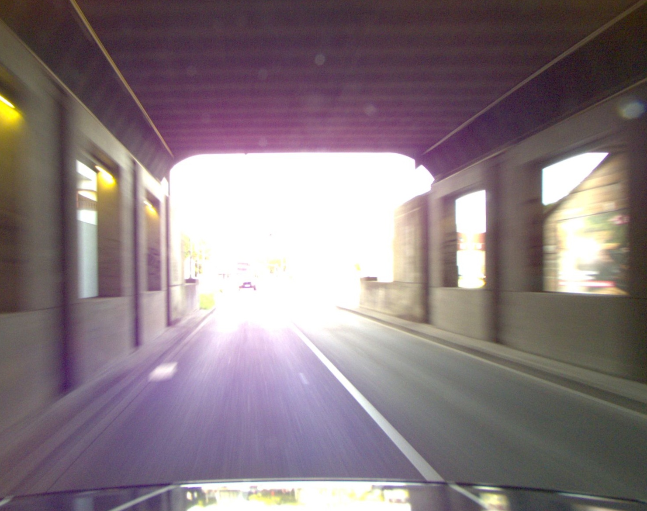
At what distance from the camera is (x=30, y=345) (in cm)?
355

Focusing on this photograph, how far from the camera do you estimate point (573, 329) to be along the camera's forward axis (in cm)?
682

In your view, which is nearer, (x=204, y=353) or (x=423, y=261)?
(x=204, y=353)

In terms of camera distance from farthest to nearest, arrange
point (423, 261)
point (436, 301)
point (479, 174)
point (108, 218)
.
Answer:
point (423, 261) → point (436, 301) → point (479, 174) → point (108, 218)

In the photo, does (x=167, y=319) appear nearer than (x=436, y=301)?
Yes

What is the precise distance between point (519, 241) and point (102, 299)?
25.0 feet

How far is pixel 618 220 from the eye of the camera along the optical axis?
6200 millimetres

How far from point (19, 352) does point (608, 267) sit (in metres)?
16.0

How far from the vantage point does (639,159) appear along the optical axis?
235 inches

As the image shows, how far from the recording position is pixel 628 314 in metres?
6.01

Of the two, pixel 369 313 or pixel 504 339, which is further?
pixel 369 313

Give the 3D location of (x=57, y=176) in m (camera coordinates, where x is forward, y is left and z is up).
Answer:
(4.50, 3.35, 1.00)

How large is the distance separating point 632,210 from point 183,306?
11082 mm

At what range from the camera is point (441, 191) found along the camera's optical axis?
10973 mm

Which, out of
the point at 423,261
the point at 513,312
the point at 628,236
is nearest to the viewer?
the point at 628,236

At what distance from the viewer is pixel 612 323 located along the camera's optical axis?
625 centimetres

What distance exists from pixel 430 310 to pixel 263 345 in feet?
16.9

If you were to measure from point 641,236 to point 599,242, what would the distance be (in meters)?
9.99

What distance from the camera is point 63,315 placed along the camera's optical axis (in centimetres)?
446

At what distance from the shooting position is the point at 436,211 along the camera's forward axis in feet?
37.1

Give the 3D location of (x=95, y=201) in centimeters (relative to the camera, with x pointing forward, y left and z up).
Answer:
(649, 409, 98)

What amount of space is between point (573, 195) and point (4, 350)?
17.2 meters

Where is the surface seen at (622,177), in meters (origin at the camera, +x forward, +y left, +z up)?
(6.18, -3.78, 0.98)
